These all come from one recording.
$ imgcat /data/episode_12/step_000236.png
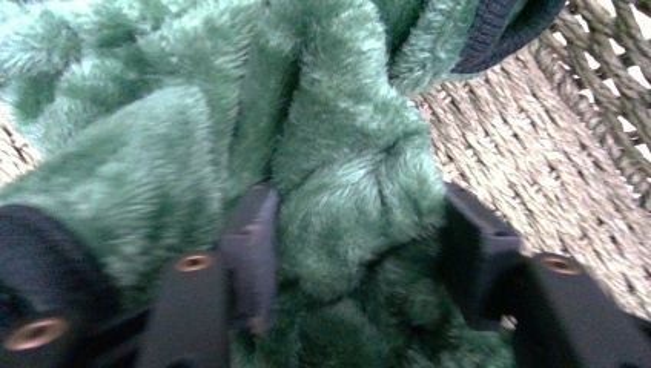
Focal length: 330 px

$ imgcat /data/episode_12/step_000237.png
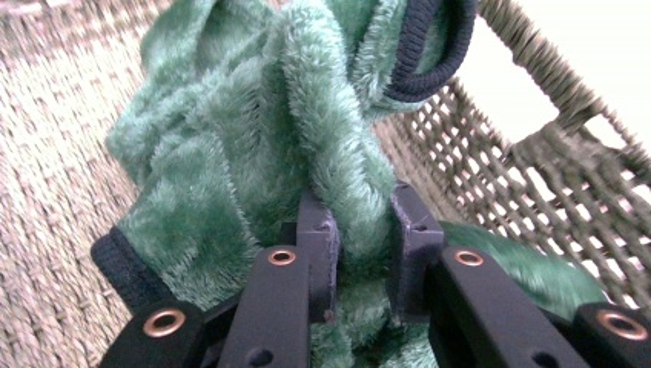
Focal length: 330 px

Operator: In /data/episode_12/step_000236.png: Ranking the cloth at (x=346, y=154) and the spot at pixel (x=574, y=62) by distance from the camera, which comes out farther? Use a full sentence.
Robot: Of the pair the cloth at (x=346, y=154) and the spot at pixel (x=574, y=62), the one farther out is the spot at pixel (x=574, y=62).
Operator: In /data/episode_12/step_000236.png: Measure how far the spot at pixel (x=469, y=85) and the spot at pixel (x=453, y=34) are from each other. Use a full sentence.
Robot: The estimated distance from the spot at pixel (x=453, y=34) to the spot at pixel (x=469, y=85) is 3.7 centimeters.
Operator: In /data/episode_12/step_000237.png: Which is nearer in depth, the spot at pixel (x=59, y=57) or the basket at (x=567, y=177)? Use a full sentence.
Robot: For the spot at pixel (x=59, y=57) versus the basket at (x=567, y=177), closer to the camera is the basket at (x=567, y=177).
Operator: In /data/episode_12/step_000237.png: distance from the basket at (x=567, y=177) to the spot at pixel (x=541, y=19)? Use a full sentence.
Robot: Measured point to point, the basket at (x=567, y=177) and the spot at pixel (x=541, y=19) are 6.6 centimeters apart.
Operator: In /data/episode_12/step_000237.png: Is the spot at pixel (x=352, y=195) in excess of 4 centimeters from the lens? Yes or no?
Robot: yes
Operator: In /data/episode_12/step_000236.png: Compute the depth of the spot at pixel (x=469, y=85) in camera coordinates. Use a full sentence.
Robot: The camera's distance to the spot at pixel (x=469, y=85) comes out to 13.3 centimeters.
